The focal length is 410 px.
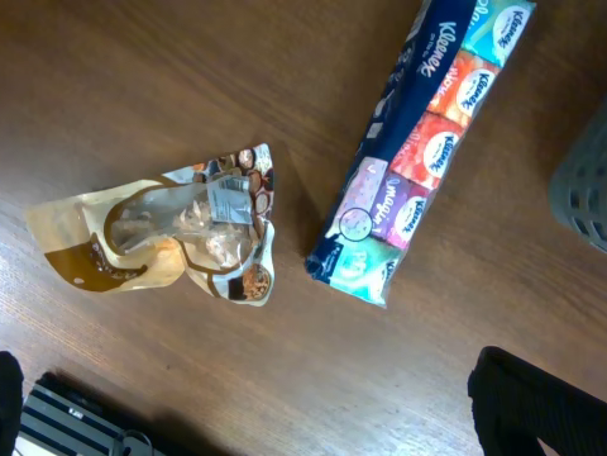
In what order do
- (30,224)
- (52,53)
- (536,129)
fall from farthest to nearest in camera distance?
(536,129) > (52,53) > (30,224)

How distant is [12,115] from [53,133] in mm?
42

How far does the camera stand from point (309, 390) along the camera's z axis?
0.417 meters

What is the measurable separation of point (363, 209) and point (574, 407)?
26.5cm

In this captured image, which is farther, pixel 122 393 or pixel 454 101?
pixel 122 393

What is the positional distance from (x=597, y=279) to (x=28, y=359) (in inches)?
22.46

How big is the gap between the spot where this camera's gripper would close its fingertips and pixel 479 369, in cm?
5.0

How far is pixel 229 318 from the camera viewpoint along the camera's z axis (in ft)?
1.311

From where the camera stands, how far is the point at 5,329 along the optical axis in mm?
383

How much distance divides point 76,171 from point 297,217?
0.700ft

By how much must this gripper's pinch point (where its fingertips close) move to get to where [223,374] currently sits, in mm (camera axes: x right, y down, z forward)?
(-72, 113, 312)

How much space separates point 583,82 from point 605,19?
0.182ft

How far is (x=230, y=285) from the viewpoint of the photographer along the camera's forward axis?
33.7 centimetres

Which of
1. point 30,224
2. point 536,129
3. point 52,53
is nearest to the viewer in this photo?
point 30,224

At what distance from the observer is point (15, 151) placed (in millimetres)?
361

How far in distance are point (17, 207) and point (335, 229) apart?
0.990 feet

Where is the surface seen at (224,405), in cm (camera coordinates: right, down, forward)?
(-8.1, 18.1, 41.2)

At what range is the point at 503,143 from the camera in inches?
15.66

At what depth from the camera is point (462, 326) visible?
420 millimetres

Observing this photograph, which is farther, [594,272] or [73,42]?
[594,272]

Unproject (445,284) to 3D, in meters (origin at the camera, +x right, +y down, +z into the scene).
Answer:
(0.137, 0.055, 0.412)

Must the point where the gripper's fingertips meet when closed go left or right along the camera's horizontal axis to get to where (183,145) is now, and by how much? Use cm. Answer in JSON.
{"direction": "left", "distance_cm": 10.2}

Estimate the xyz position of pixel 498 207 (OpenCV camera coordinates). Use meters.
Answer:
(0.184, -0.020, 0.406)

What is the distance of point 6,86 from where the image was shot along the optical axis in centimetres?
35.3

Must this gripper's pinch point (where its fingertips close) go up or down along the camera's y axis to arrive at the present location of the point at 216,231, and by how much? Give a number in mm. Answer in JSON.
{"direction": "up", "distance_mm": 31}

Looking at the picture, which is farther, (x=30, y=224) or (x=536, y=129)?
(x=536, y=129)

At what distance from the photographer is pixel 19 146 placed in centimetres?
36.1
